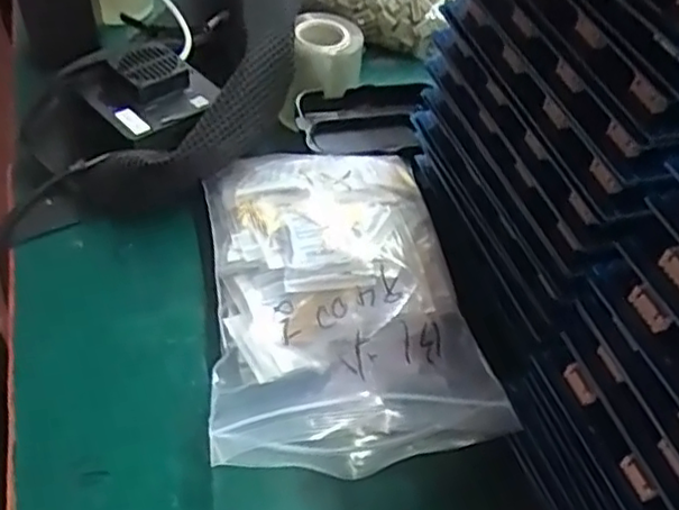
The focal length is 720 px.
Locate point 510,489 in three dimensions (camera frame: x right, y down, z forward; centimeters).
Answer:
(7.8, 10.7, 33.1)

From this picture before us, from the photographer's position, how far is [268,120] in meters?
0.451

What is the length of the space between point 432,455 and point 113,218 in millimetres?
245

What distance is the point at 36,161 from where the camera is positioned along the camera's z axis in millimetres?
475

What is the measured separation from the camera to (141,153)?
45.4cm

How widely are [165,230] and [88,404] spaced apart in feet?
0.380

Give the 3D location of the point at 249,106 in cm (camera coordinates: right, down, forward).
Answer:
(-5.5, -9.1, 44.5)

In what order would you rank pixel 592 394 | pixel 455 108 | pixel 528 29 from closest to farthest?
1. pixel 592 394
2. pixel 528 29
3. pixel 455 108

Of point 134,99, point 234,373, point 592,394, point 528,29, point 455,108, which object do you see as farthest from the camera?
point 134,99

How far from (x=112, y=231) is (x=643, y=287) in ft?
1.041

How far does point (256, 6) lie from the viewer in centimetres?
46.1

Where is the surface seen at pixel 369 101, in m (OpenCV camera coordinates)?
(0.022, -0.109, 0.516)

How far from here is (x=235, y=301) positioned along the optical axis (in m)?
0.390

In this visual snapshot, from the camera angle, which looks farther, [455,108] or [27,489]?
[455,108]

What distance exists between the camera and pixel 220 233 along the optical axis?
424 millimetres

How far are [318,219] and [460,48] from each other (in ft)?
0.384

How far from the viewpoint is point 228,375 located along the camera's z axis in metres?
0.354

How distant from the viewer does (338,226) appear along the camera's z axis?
0.393 m

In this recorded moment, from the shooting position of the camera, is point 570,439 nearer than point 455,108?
Yes

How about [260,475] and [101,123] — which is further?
[101,123]

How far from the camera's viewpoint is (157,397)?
0.372 m

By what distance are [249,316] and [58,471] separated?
4.60 inches

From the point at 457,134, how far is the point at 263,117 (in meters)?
0.121
